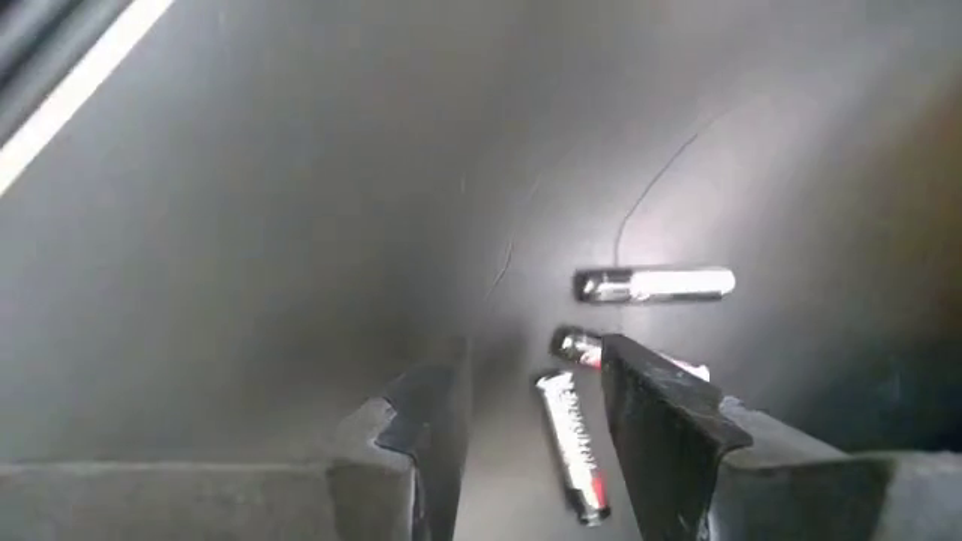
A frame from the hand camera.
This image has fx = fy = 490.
The forward distance from the fingertips along the gripper's pointing direction to the batteries at (579, 453) is 2 centimetres.
The lateral shift required before the jaws line up with the batteries at (579, 453) is 2 centimetres to the right.
The tool-frame vertical offset from the gripper line to the batteries at (579, 453) comes out to 4 centimetres down.
